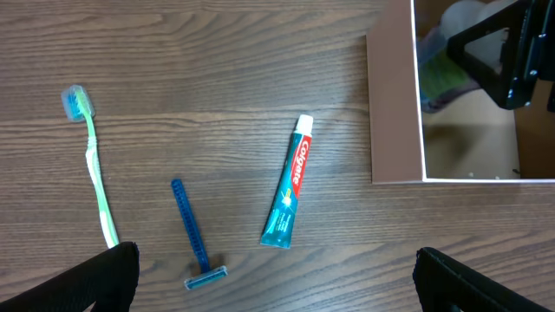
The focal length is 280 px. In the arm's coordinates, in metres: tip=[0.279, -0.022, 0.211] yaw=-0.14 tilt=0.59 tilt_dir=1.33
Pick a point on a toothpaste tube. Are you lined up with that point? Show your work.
Toothpaste tube: at (278, 230)
Going straight down, the gripper lands at: (263, 213)
Error right in the picture ≈ 0.017 m
Error up in the picture ≈ -0.018 m
Picture right, in the arm's axes = (cos(yaw), sin(yaw)) = (cos(-0.14), sin(-0.14)) = (0.990, -0.140)
Picture up, in the arm's axes = (-sin(yaw), cos(yaw)) = (0.140, 0.990)
Move = error right × picture right + error up × picture up = 0.017 × (0.990, -0.140) + (-0.018) × (0.140, 0.990) = (0.014, -0.020) m
New position = tip + move = (0.279, -0.022) + (0.014, -0.020) = (0.293, -0.042) m
Length of the move = √(0.014² + (-0.020)²) = 0.024 m
Lined up (within 0.02 m)? 0.024 ≥ 0.02, so no
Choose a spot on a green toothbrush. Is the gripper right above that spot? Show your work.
Green toothbrush: at (78, 107)
Going straight down, the gripper lands at: (263, 213)
Error right in the picture ≈ -0.202 m
Error up in the picture ≈ 0.112 m
Picture right, in the arm's axes = (cos(yaw), sin(yaw)) = (cos(-0.14), sin(-0.14)) = (0.990, -0.140)
Picture up, in the arm's axes = (-sin(yaw), cos(yaw)) = (0.140, 0.990)
Move = error right × picture right + error up × picture up = -0.202 × (0.990, -0.140) + 0.112 × (0.140, 0.990) = (-0.184, 0.139) m
New position = tip + move = (0.279, -0.022) + (-0.184, 0.139) = (0.095, 0.117) m
Length of the move = √((-0.184)² + 0.139²) = 0.231 m
Lined up (within 0.02 m)? 0.231 ≥ 0.02, so no
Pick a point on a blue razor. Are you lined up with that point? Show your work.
Blue razor: at (211, 276)
Going straight down, the gripper lands at: (263, 213)
Error right in the picture ≈ -0.053 m
Error up in the picture ≈ -0.063 m
Picture right, in the arm's axes = (cos(yaw), sin(yaw)) = (cos(-0.14), sin(-0.14)) = (0.990, -0.140)
Picture up, in the arm's axes = (-sin(yaw), cos(yaw)) = (0.140, 0.990)
Move = error right × picture right + error up × picture up = -0.053 × (0.990, -0.140) + (-0.063) × (0.140, 0.990) = (-0.061, -0.055) m
New position = tip + move = (0.279, -0.022) + (-0.061, -0.055) = (0.218, -0.077) m
Length of the move = √((-0.061)² + (-0.055)²) = 0.082 m
Lined up (within 0.02 m)? 0.082 ≥ 0.02, so no
